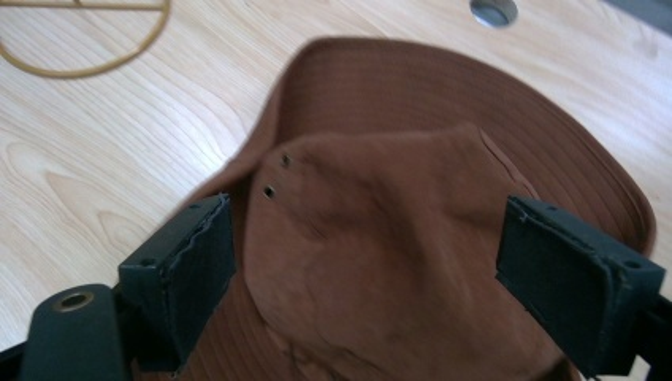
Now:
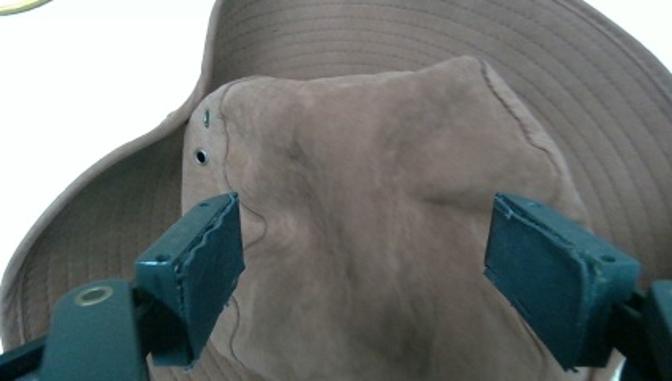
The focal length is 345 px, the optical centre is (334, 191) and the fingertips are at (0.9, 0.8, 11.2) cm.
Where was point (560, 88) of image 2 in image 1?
[523, 147]
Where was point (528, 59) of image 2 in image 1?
[501, 127]
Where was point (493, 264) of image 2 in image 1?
[506, 268]
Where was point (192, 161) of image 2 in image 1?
[260, 195]
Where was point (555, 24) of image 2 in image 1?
[515, 102]
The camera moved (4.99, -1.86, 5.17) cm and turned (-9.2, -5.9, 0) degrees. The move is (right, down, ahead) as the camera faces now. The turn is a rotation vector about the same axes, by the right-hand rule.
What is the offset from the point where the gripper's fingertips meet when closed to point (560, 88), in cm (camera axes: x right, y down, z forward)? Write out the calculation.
Match in image 1: (523, 147)
Lens distortion: small
Corrected for the turn = (523, 147) rotated by (9.2, 5.9, 0) degrees = (580, 84)
Parallax in x = 580 − 560 = 20 px
Pixels from centre = 580 − 334 = 246 px
Depth = (focal length × move right − pixels from centre × move ahead) ÷ parallax = (345 × 4.99 − 246 × 5.17) ÷ 20 = (1721.55 − 1271.82) ÷ 20 = 449.73 ÷ 20 = 22.5 cm
Right of the camera ≈ 14.9 cm
Down from the camera ≈ -6.8 cm
Offset = (right, down, depth) − fingertips = (14.9, -6.8, 22.5) − (0.9, 0.8, 11.2) = (14.0, -7.6, 11.3) cm
Would the fingertips close on that exact spot? no
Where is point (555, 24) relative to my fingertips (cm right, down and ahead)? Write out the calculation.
Match in image 1: (515, 102)
Lens distortion: small
Corrected for the turn = (515, 102) rotated by (9.2, 5.9, 0) degrees = (576, 32)
Parallax in x = 576 − 555 = 21 px
Pixels from centre = 576 − 334 = 242 px
Depth = (focal length × move right − pixels from centre × move ahead) ÷ parallax = (345 × 4.99 − 242 × 5.17) ÷ 21 = (1721.55 − 1251.14) ÷ 21 = 470.41 ÷ 21 = 22.4 cm
Right of the camera ≈ 14.5 cm
Down from the camera ≈ -10.9 cm
Offset = (right, down, depth) − fingertips = (14.5, -10.9, 22.4) − (0.9, 0.8, 11.2) = (13.6, -11.7, 11.2) cm
Would the fingertips close on that exact spot? no
